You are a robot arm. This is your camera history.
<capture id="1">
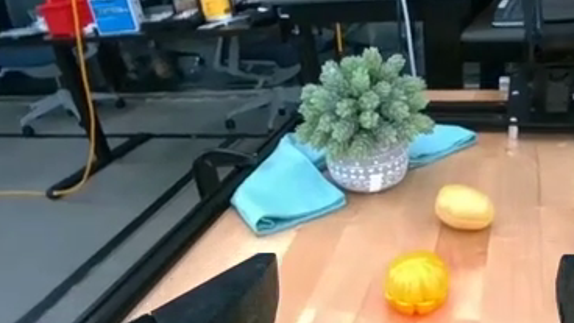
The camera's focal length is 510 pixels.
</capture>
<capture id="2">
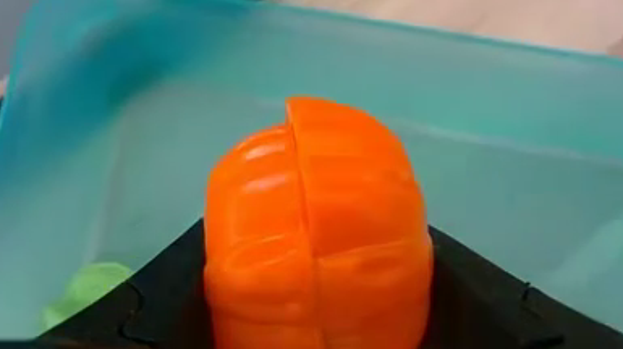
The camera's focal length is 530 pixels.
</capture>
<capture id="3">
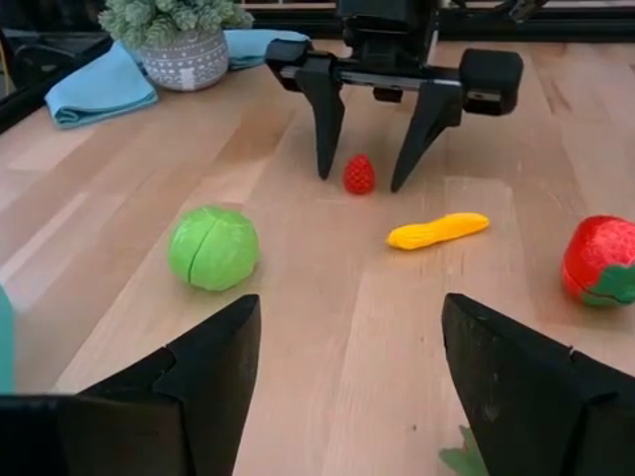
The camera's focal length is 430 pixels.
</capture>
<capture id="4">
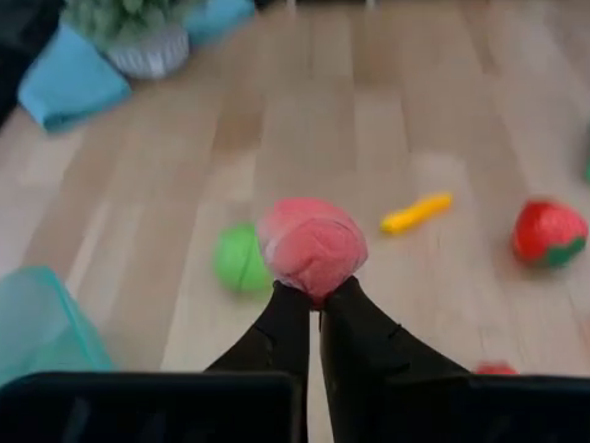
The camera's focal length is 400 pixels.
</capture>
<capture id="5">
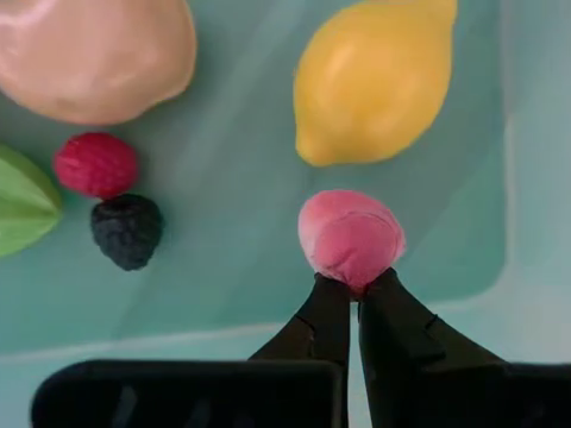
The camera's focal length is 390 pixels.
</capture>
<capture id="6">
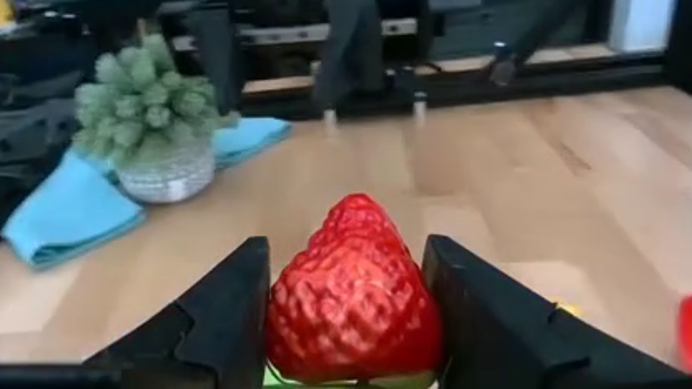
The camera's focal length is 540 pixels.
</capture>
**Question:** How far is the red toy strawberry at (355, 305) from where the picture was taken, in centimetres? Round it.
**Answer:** 7 cm

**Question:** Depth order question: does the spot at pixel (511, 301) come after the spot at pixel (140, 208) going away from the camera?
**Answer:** no

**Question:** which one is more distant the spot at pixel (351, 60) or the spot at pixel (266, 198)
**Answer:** the spot at pixel (266, 198)

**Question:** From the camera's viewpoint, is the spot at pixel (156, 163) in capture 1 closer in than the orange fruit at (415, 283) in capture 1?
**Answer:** no

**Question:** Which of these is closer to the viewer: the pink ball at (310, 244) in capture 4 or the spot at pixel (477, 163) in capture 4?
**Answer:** the pink ball at (310, 244) in capture 4

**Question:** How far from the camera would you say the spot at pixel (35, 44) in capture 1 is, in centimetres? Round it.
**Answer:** 249 cm

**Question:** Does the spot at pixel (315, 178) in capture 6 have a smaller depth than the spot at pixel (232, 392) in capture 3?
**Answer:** no

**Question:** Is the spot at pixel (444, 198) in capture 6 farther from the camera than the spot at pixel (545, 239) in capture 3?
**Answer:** yes

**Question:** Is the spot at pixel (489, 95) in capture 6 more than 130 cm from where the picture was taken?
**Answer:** no

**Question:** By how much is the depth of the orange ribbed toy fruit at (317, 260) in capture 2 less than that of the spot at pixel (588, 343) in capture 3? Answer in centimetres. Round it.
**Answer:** 14 cm

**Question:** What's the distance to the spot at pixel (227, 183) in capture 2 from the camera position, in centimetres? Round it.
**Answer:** 8 cm

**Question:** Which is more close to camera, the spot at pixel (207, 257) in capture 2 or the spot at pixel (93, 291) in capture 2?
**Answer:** the spot at pixel (207, 257) in capture 2

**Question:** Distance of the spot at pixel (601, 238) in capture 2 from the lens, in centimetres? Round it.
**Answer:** 19 cm

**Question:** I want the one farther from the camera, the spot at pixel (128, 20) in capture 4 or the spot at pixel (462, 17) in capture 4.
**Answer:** the spot at pixel (462, 17) in capture 4

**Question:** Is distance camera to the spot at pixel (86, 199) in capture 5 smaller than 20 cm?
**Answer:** yes

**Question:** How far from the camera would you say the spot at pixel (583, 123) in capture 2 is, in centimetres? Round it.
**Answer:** 19 cm

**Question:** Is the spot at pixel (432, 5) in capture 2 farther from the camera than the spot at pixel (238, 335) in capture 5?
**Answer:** yes

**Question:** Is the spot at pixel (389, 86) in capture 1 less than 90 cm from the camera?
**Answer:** yes

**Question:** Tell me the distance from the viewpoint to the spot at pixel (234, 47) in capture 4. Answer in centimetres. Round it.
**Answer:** 49 cm

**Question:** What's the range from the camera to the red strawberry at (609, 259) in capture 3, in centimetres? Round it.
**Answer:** 20 cm

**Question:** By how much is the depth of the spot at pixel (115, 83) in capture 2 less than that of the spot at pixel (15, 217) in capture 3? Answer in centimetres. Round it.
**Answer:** 13 cm

